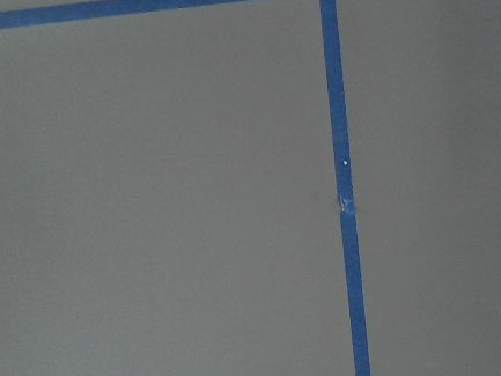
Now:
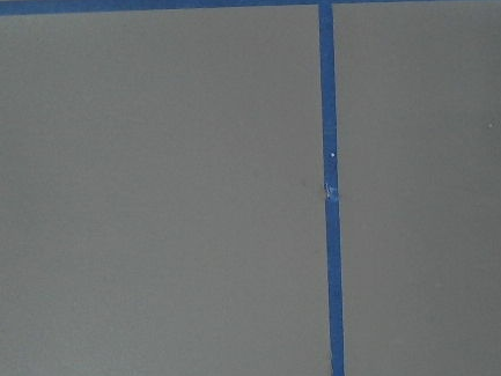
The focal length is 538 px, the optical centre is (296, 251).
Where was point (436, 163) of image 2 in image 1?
[463, 164]
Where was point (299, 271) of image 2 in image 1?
[315, 295]
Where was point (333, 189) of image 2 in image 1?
[348, 201]
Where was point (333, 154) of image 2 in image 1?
[346, 162]
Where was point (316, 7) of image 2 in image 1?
out of view
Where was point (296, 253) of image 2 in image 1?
[312, 276]
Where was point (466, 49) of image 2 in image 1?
[490, 32]
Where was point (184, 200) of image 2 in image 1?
[183, 225]
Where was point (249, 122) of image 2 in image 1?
[249, 132]
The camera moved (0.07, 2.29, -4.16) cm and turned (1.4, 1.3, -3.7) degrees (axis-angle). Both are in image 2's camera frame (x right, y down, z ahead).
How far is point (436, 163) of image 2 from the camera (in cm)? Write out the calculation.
Match in image 1: (463, 164)
Lens distortion: small
Corrected for the turn = (463, 164) rotated by (-1.4, -1.3, 3.7) degrees = (454, 188)
Disparity in y = 188 - 163 = 25 px
Pixels from centre = 188 - 251 = -63 px
Depth = (focal length * move down - pixels from centre * move ahead) / disparity = (538 * 2.29 - (-63) * (-4.16)) / 25 = (1232.02 - 262.08) / 25 = 969.94 / 25 = 38.8 cm
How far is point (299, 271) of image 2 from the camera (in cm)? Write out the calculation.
Match in image 1: (315, 295)
Lens distortion: small
Corrected for the turn = (315, 295) rotated by (-1.4, -1.3, 3.7) degrees = (300, 309)
Disparity in y = 309 - 271 = 38 px
Pixels from centre = 309 - 251 = 58 px
Depth = (focal length * move down - pixels from centre * move ahead) / disparity = (538 * 2.29 - 58 * (-4.16)) / 38 = (1232.02 - (-241.28)) / 38 = 1473.3 / 38 = 38.8 cm
